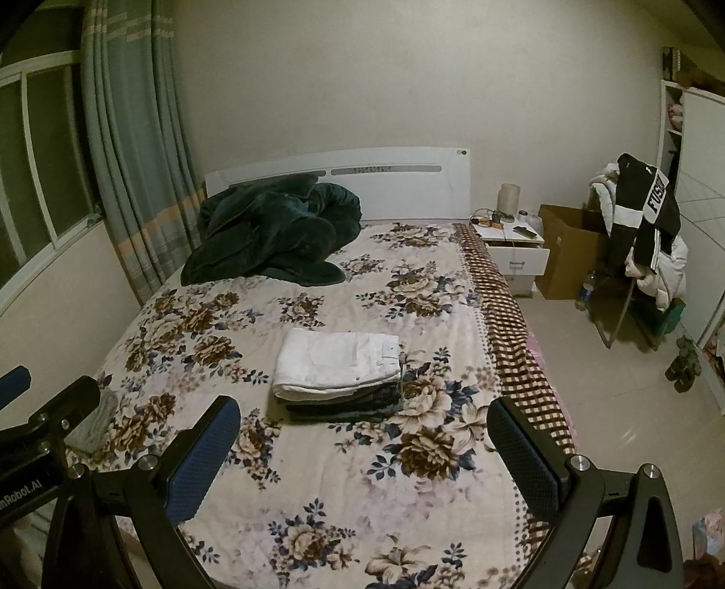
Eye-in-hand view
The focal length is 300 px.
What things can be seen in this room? A bed with a floral cover, a dark green blanket, folded clothes, a curtain, a window, a nightstand, a cardboard box and a chair with clothes on it.
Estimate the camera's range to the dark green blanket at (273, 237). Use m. 1.40m
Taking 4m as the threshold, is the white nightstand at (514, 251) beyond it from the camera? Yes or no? no
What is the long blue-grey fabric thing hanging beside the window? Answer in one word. Curtain
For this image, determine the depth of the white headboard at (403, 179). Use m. 1.94m
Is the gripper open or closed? Wide open
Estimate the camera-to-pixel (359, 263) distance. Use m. 1.56m
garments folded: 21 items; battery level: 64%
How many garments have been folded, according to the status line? 21 items
